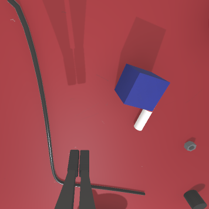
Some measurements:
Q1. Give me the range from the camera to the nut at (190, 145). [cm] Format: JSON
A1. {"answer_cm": 22.4}

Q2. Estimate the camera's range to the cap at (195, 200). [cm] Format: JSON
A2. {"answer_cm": 29.8}

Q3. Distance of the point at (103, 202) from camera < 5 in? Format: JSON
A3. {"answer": false}

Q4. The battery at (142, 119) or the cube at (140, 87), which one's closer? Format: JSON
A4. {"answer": "cube"}

